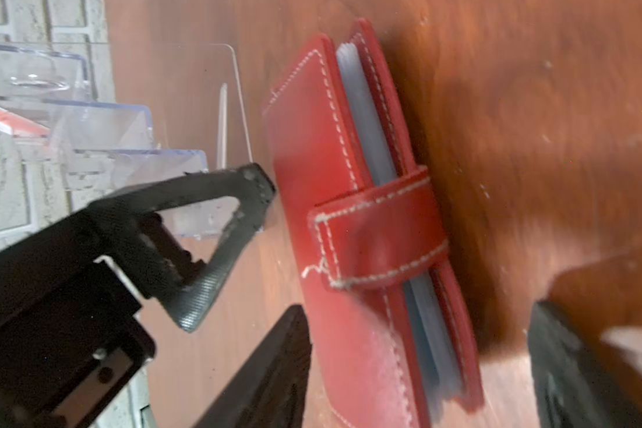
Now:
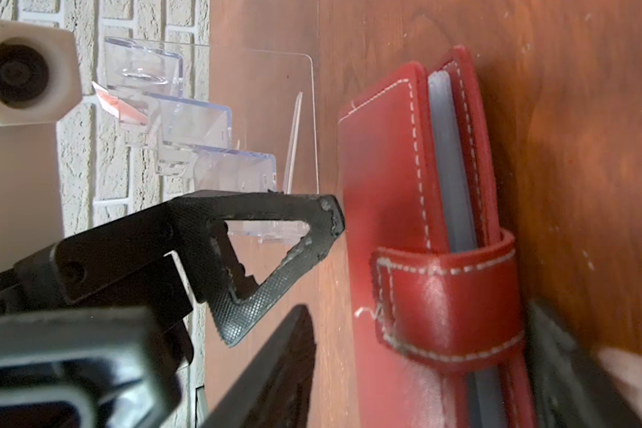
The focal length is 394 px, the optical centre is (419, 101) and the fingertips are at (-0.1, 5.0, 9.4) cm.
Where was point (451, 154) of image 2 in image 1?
[366, 111]
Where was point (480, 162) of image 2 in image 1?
[392, 113]
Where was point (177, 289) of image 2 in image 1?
[117, 291]
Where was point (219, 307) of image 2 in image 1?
[168, 298]
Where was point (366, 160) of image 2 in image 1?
[290, 132]
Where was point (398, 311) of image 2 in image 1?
[338, 254]
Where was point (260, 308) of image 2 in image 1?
[210, 290]
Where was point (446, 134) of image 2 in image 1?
[359, 94]
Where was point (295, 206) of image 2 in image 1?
[217, 183]
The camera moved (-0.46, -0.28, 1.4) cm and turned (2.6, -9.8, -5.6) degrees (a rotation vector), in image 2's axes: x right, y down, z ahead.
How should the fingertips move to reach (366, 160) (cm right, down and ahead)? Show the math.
Match in image 1: (290, 132)
Lens distortion: small, but non-square pixels can throw off triangulation
Estimated depth ≈ 11.5 cm
Right of the camera = (x - centre x) · depth / focal length = (366 - 419) · 11.5 / 394 = -1.5 cm
Down from the camera = (y - centre y) · depth / focal length = (160 - 101) · 11.5 / 394 = 1.7 cm
From the fingertips = (right, down, depth) - fingertips = (-1.5, 1.7, 11.5) - (-0.1, 5.0, 9.4) = (-1.4, -3.3, 2.1) cm
If I closed now, would that point be between the fingertips? no
